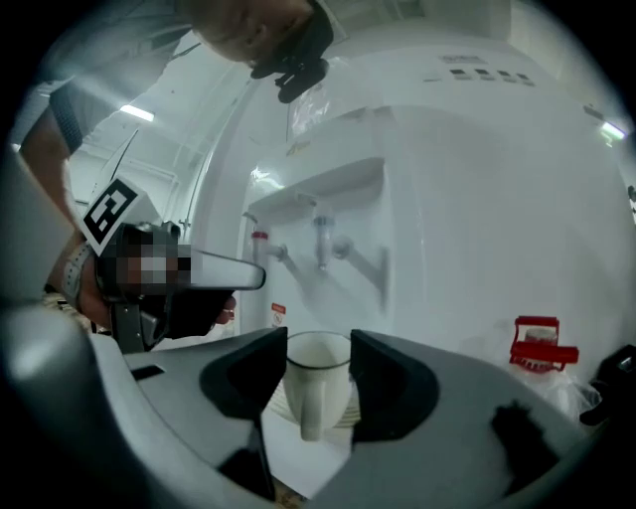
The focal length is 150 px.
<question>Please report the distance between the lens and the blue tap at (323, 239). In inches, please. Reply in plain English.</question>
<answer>Depth: 5.6in.</answer>
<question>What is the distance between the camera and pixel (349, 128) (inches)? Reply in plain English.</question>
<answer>Pixel (349, 128) sits about 6.3in away.</answer>
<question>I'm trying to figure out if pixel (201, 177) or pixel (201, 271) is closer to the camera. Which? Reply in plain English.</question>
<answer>Pixel (201, 271) sits closer.</answer>
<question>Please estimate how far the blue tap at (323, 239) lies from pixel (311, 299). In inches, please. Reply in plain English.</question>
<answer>Straight line: 3.7in.</answer>
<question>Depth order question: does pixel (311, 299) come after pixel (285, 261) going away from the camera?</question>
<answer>nope</answer>
